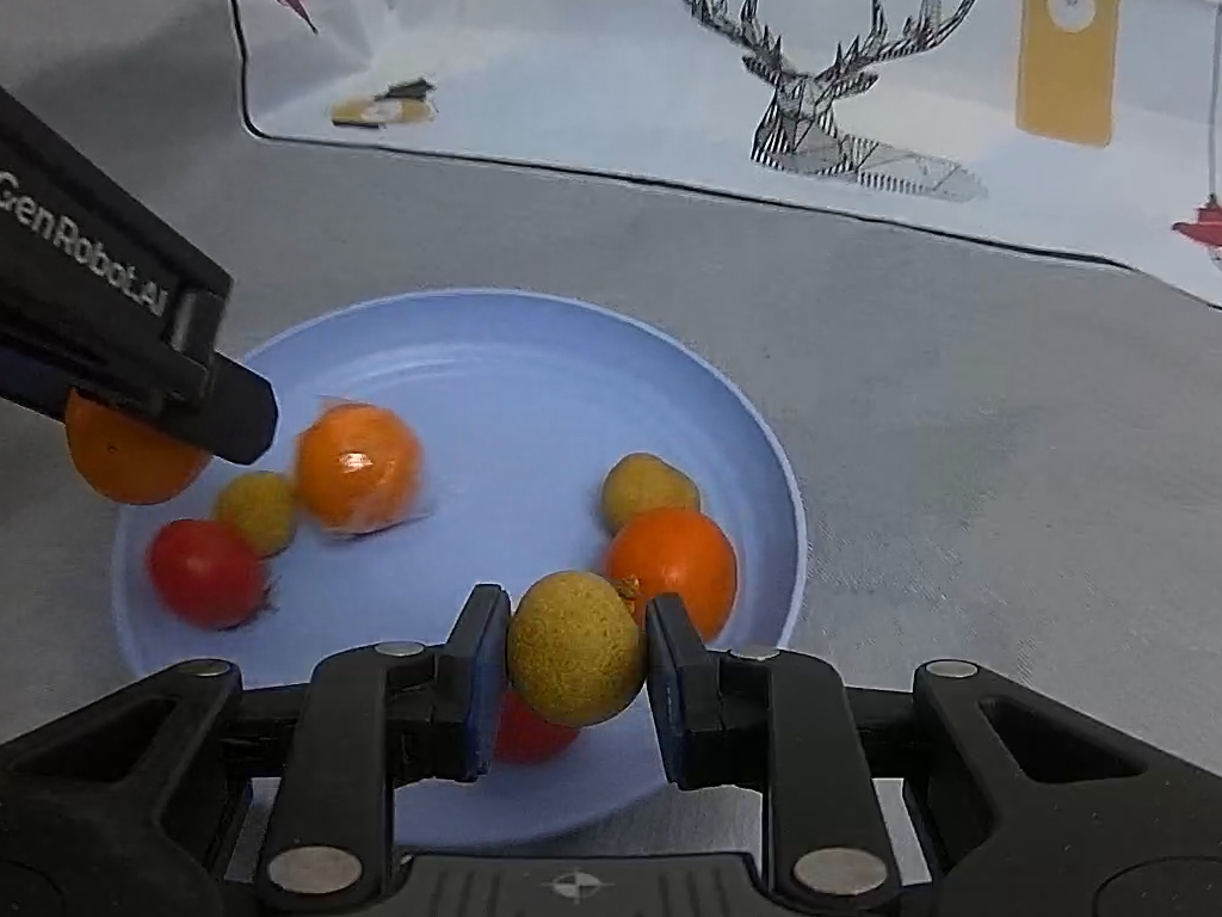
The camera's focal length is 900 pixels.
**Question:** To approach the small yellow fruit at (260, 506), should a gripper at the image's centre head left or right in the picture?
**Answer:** left

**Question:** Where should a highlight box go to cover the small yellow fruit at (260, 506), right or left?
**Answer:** left

